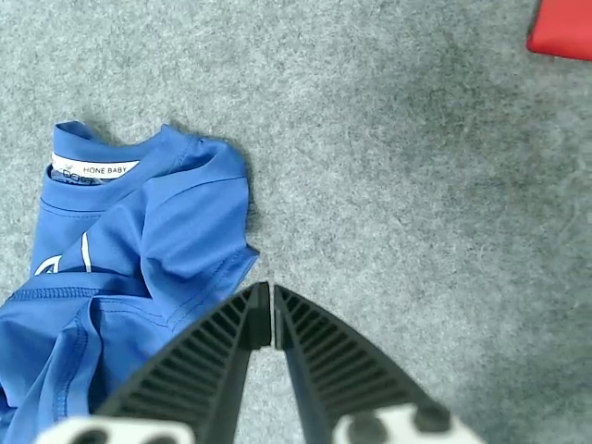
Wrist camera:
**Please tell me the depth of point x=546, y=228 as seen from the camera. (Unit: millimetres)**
240

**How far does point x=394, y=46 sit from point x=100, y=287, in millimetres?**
238

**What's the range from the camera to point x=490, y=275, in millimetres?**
247

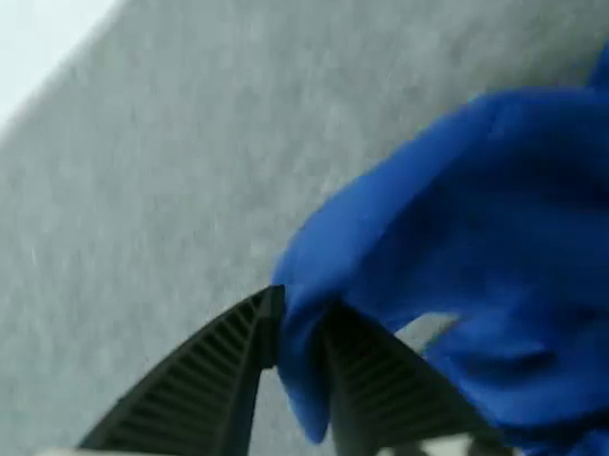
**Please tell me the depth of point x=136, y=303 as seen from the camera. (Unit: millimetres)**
336

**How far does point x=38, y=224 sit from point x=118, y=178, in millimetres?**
90

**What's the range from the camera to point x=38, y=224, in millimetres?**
407

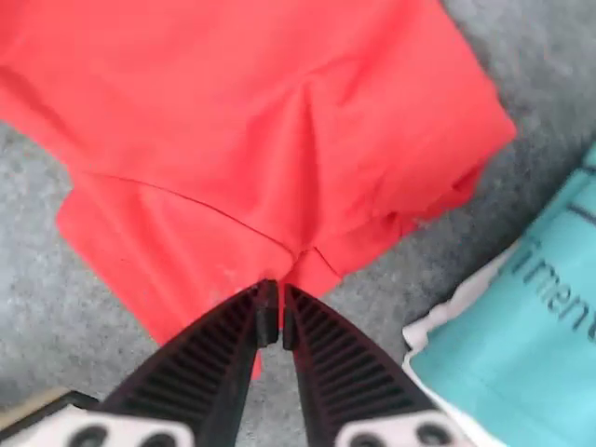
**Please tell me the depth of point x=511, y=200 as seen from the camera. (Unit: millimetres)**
214

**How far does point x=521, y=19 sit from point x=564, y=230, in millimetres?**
96

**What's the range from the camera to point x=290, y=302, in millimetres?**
125

